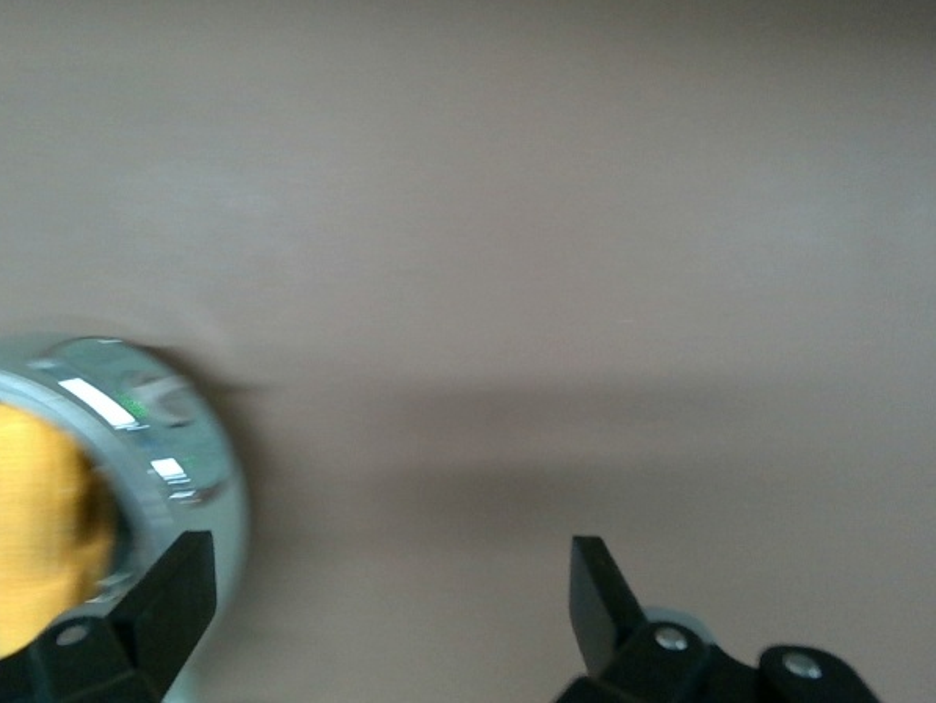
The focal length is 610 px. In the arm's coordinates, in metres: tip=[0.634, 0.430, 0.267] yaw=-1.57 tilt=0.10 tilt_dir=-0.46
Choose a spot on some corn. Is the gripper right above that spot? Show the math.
Corn: pixel (25, 523)
Where the gripper would land: (403, 403)
Offset right in the picture ≈ -0.215 m
Offset up in the picture ≈ -0.053 m
Picture right, in the arm's axes = (cos(yaw), sin(yaw)) = (cos(-1.57), sin(-1.57)) = (0.001, -1.000)
Picture up, in the arm's axes = (-sin(yaw), cos(yaw)) = (1.000, 0.001)
Move = offset right * picture right + offset up * picture up = -0.215 * (0.001, -1.000) + (-0.053) * (1.000, 0.001) = (-0.053, 0.215) m
Goal = tip + move = (0.634, 0.430) + (-0.053, 0.215) = (0.581, 0.645) m
Distance to move = sqrt((-0.053)^2 + 0.215^2) = 0.221 m
Lined up (within 0.02 m)? 0.221 >= 0.02, so no
